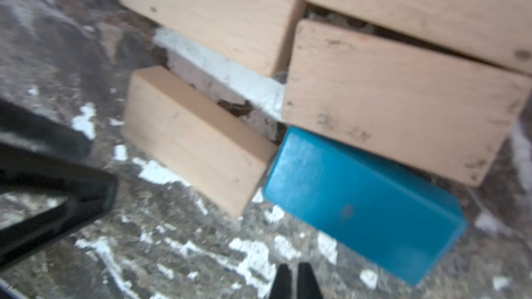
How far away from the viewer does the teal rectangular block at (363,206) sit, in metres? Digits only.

0.08

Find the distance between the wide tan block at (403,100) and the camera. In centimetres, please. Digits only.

7

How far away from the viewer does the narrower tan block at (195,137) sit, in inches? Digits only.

4

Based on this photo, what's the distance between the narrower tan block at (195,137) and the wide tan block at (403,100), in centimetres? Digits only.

7

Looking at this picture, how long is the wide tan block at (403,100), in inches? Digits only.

2

